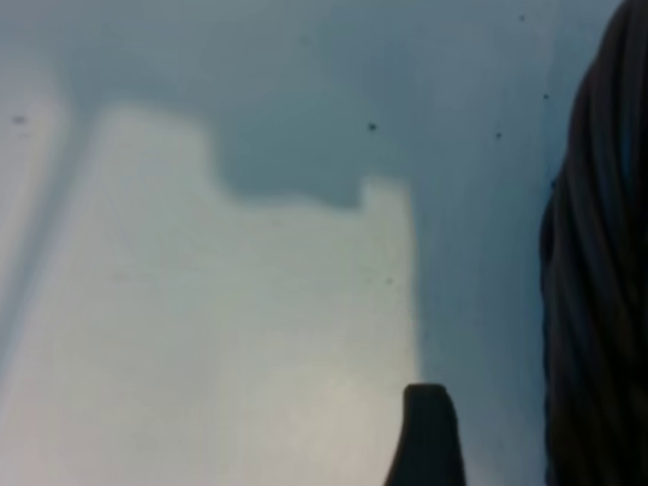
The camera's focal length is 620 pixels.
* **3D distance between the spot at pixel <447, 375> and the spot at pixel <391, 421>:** 22 millimeters
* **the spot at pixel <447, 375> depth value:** 190 millimeters
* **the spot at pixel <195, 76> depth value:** 170 millimeters
